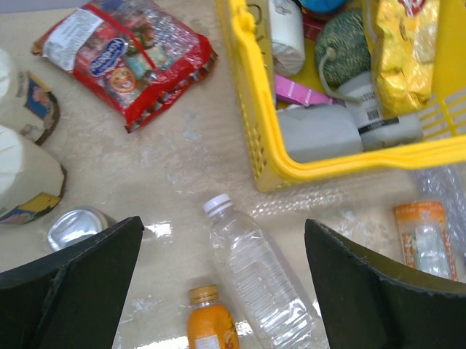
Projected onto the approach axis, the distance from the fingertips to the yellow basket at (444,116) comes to 9.5 in.
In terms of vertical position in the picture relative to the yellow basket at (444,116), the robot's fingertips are further down.
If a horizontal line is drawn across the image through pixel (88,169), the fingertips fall below it.
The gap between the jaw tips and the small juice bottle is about 10.3 in.
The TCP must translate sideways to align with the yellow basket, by 11.7 in to the right.
